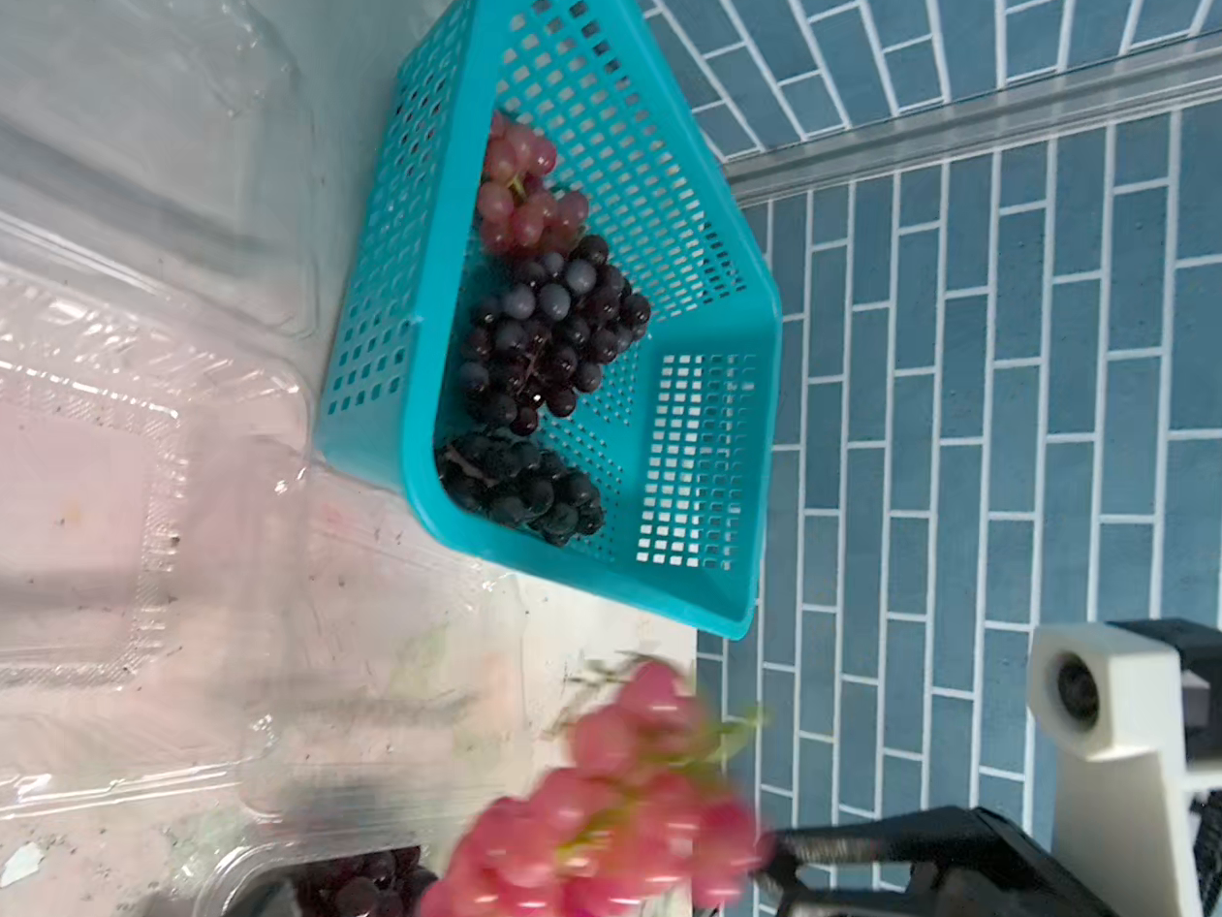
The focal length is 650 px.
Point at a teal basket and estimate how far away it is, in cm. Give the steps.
Pixel: (537, 47)
Edges: (521, 570), (649, 34)
Size in the image = √((649 − 521)² + (570 − 34)²) = 551 px
Actual size ≈ 25.8 cm
Depth = focal length × actual size / size in the image = 650 × 25.8 / 551 = 30.4 cm
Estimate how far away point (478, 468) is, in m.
0.34
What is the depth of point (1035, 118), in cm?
54.2
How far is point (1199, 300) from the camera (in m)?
0.51
